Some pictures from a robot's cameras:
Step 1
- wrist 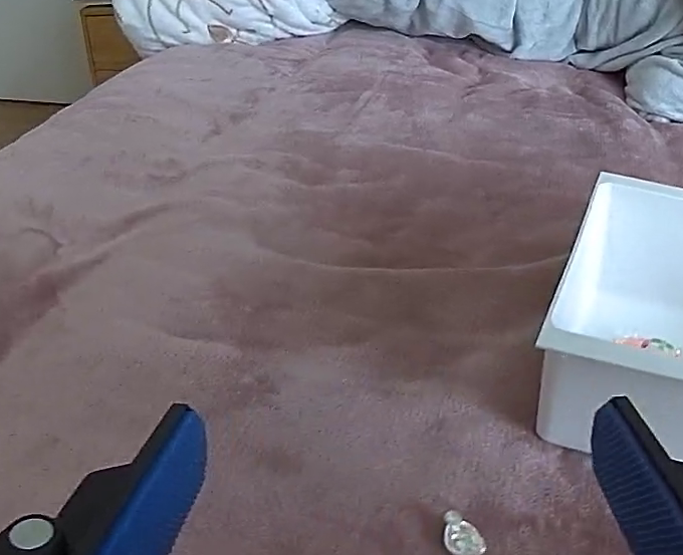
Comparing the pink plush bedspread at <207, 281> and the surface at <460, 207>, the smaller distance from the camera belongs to the pink plush bedspread at <207, 281>.
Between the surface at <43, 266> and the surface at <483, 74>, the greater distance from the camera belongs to the surface at <483, 74>.
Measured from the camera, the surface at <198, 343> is 16.3 inches away.
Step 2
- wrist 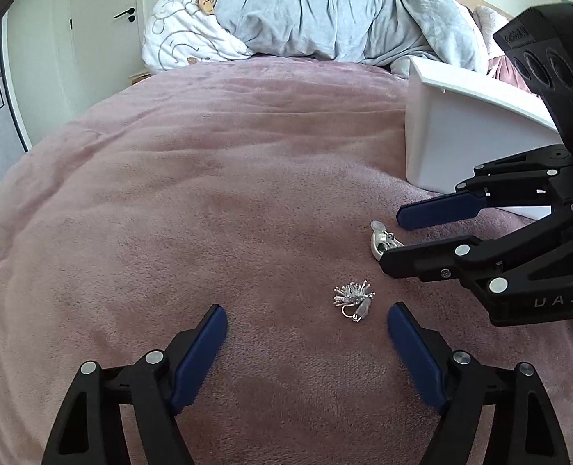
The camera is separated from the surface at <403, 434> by 2.8 inches.
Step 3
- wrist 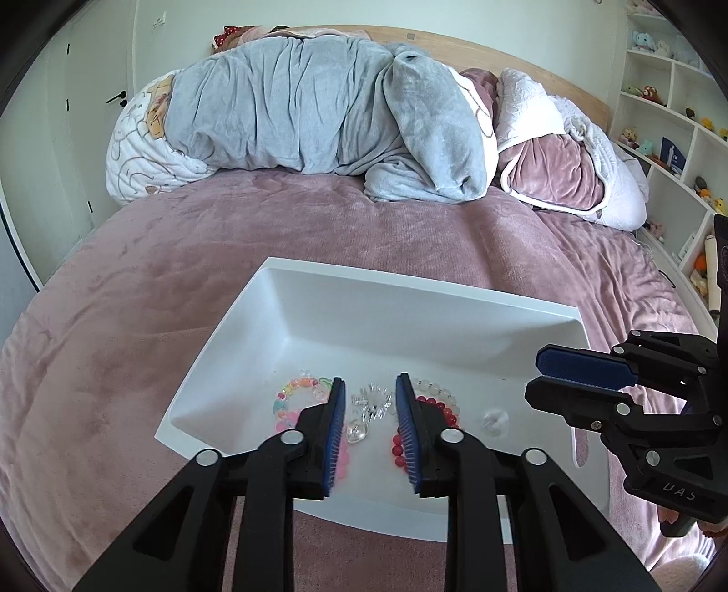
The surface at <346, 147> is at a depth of 23.1 inches.
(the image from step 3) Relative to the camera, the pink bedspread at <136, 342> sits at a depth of 10.7 inches.
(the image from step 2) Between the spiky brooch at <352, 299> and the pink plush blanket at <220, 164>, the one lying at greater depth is the pink plush blanket.
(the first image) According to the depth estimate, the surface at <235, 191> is 22.0 inches from the camera.
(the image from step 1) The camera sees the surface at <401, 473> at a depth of 13.3 inches.
